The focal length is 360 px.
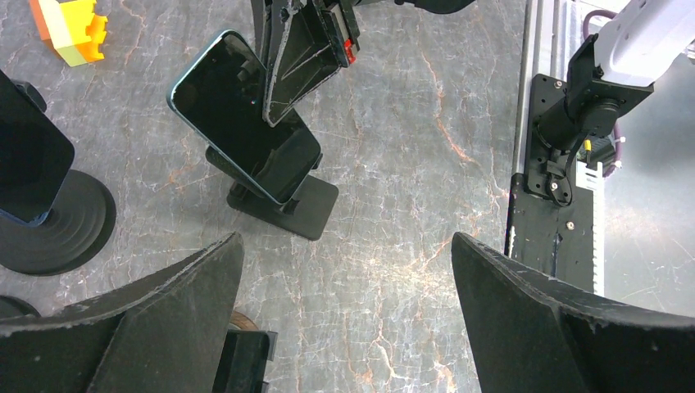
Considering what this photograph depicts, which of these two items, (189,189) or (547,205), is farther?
(547,205)

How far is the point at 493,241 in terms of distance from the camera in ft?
1.438

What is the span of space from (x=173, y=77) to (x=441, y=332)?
446mm

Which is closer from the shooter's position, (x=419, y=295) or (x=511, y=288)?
(x=511, y=288)

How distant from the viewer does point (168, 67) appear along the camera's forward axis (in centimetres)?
44.8

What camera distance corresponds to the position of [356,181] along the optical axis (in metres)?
0.436

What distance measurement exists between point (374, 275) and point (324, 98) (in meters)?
0.237

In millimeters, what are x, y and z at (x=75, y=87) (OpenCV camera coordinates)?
(-332, -132, 420)

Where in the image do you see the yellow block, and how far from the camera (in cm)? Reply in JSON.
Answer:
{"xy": [73, 26], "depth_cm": 41.1}

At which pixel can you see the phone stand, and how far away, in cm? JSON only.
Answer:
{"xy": [299, 209], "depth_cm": 40.9}

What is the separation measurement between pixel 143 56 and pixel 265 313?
0.359 metres

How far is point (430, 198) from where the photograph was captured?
1.457ft

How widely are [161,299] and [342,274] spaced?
12.62 inches

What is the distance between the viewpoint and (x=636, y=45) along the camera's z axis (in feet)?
1.059

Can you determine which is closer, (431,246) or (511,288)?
(511,288)

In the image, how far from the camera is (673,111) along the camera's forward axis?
55.8 cm

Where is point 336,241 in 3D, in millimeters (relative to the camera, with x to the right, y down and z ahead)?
(-19, 50, 408)

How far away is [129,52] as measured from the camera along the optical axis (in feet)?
1.466

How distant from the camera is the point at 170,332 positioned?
0.289ft
